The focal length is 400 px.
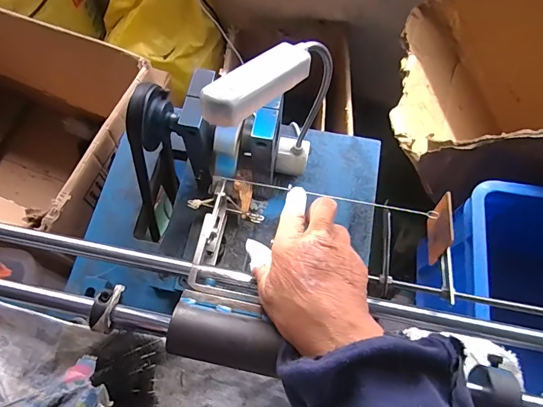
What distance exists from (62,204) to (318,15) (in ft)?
2.762

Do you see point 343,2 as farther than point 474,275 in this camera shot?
Yes

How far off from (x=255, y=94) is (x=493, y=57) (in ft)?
3.484

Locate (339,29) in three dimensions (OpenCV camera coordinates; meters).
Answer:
(0.172, -0.448, 1.033)

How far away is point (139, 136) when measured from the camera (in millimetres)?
378

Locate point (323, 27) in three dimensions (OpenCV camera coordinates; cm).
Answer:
(13.4, -46.1, 104.9)

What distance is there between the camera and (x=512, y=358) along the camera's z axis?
487 mm

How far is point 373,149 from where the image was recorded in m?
0.509

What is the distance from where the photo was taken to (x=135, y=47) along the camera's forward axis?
3.393ft

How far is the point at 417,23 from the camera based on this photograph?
849 millimetres

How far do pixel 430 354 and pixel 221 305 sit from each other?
15.0cm

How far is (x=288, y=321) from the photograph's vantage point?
0.882 ft

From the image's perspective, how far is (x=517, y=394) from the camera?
0.281 metres

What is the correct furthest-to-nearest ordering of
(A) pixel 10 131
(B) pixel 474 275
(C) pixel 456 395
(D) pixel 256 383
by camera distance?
(A) pixel 10 131 → (B) pixel 474 275 → (D) pixel 256 383 → (C) pixel 456 395

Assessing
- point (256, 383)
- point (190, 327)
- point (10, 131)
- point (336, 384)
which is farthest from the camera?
point (10, 131)

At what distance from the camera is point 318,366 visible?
0.770 ft

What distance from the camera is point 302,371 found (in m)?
0.238

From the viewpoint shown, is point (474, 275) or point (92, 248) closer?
point (92, 248)

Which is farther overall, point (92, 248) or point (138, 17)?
point (138, 17)

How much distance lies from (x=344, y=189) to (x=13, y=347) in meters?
0.403

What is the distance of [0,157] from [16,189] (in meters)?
0.078

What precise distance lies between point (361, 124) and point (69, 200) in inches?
33.59

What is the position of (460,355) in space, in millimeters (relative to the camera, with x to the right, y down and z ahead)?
(116, 95, 255)
